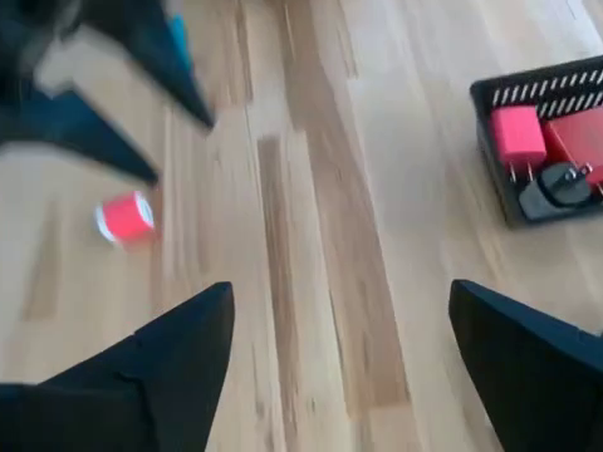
I'm about to grab the red plug block @ <514, 119>. How wide is it?
Options: 3.3 cm | 1.6 cm
3.3 cm
In this picture, how far from the camera is the red plug block @ <514, 119>?
Options: 29.5 cm | 14.8 cm
29.5 cm
Determine the length of the red plug block @ <514, 119>.
Options: 2.6 cm | 4.8 cm | 9.0 cm | 17.0 cm
4.8 cm
